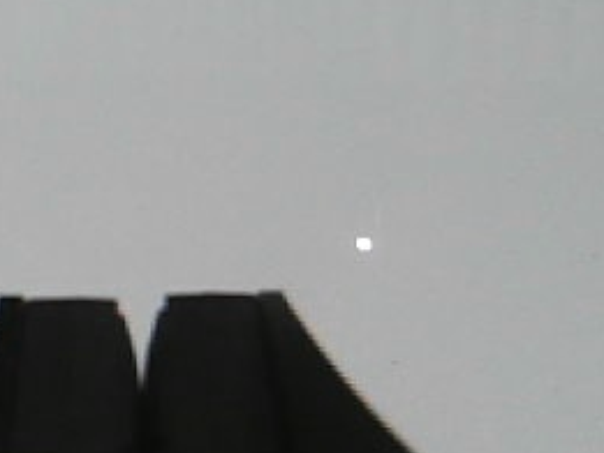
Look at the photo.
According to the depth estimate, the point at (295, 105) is 0.596 m from the camera.
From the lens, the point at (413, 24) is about 0.681 m away.
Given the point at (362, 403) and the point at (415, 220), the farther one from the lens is the point at (415, 220).
